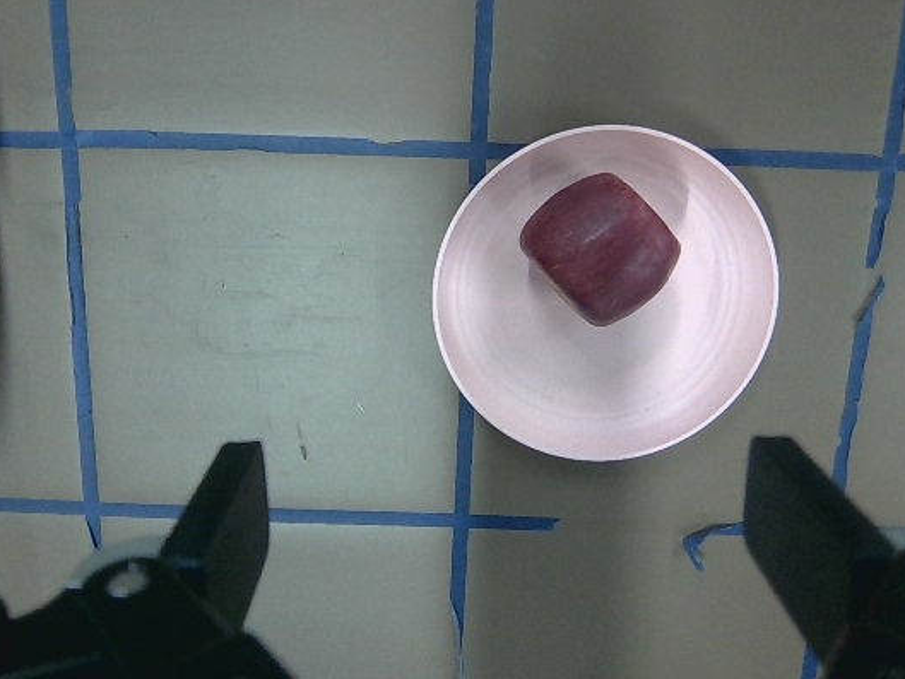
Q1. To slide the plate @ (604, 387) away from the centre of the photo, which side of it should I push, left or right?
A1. left

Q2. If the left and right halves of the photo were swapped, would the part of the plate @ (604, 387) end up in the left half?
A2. yes

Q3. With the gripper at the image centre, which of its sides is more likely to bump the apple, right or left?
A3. right

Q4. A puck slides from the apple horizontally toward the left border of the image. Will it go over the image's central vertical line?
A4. yes

